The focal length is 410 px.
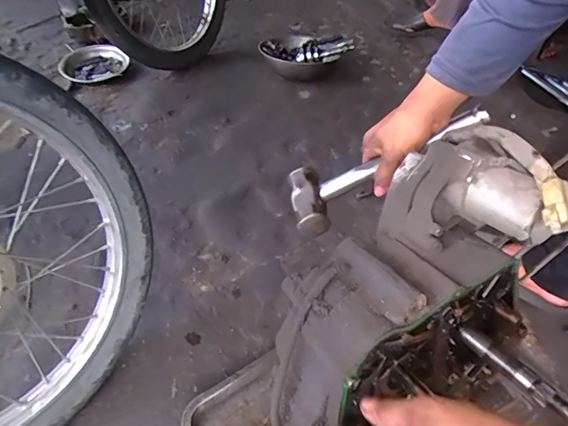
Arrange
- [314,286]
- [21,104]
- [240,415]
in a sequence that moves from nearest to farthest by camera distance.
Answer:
[314,286], [21,104], [240,415]

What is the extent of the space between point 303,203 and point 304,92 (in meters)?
0.794

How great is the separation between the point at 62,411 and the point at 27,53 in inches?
50.30

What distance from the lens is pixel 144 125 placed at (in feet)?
3.694

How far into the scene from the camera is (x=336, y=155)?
104.7cm

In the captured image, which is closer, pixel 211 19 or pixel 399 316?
pixel 399 316

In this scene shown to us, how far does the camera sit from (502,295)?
1.298 feet

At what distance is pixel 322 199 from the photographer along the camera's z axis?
548mm

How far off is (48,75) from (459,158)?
1376 mm

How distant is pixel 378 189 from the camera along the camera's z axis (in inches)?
20.50

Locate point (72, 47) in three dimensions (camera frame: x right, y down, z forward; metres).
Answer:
(-0.717, -0.561, 1.384)

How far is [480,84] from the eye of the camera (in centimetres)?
43.2

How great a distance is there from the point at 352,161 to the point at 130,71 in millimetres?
786

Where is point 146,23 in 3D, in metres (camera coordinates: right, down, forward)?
(-0.438, -0.606, 1.306)

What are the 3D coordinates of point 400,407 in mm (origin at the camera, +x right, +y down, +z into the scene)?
(78, 130, 273)

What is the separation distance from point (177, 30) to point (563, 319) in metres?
1.450

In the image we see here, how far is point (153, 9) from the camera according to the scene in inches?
50.48

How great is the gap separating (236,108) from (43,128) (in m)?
0.748

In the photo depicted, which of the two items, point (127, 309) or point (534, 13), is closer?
point (534, 13)

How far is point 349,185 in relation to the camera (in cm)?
54.3

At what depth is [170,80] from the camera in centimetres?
126.2

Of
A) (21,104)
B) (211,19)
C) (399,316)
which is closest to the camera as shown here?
(399,316)

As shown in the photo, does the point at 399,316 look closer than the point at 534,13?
Yes
